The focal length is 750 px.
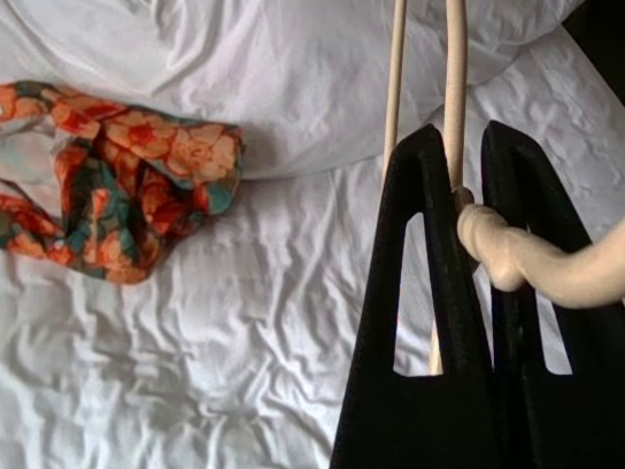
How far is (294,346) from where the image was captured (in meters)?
0.91

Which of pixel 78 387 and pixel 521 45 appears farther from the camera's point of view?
pixel 521 45

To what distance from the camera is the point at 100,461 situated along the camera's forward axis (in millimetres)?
852

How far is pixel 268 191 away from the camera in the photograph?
1.07 metres

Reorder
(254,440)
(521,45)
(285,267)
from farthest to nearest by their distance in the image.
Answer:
(521,45) > (285,267) > (254,440)

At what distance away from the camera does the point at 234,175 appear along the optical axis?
0.97 metres

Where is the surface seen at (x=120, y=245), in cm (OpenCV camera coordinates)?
(-23.6, 1.3, 96.6)

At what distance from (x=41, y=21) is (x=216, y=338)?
48.8 cm

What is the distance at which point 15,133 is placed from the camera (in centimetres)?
105.8

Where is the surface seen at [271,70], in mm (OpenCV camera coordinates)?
(-52, -218, 993)

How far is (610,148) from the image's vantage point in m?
1.05

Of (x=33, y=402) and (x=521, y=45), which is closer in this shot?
(x=33, y=402)

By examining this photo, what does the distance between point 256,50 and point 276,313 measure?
13.58 inches

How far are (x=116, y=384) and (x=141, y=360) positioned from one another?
0.04 metres

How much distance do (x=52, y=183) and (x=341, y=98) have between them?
397 mm

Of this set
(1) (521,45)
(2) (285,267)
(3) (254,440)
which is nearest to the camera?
(3) (254,440)

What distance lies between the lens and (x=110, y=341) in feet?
3.10

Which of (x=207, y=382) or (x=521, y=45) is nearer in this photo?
(x=207, y=382)

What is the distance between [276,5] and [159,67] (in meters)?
0.18

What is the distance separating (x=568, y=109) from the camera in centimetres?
110.8

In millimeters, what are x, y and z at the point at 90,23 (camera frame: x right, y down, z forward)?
(-286, -275, 991)

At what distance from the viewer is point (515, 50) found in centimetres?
115.7

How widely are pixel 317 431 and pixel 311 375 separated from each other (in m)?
0.07
